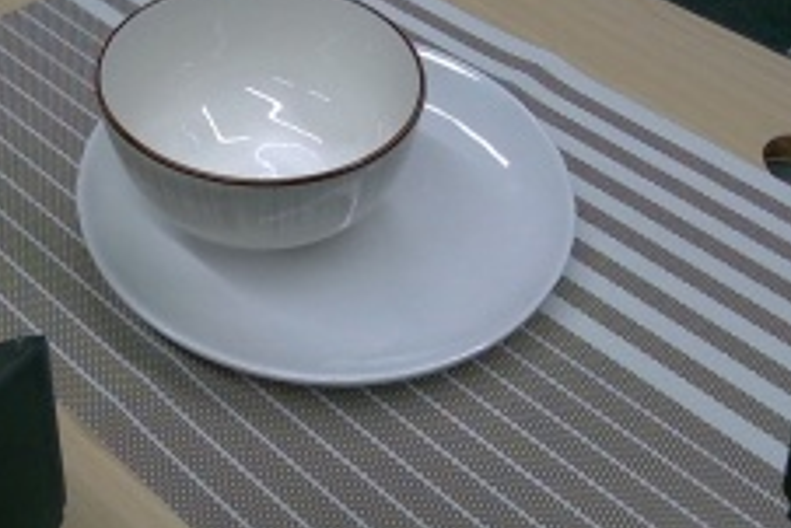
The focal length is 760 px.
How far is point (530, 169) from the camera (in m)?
0.331
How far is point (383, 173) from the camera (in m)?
0.263
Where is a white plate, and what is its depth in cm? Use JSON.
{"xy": [376, 305], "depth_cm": 29.1}
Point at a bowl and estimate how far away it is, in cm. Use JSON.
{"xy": [260, 75], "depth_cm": 30.2}
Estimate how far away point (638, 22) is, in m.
0.438
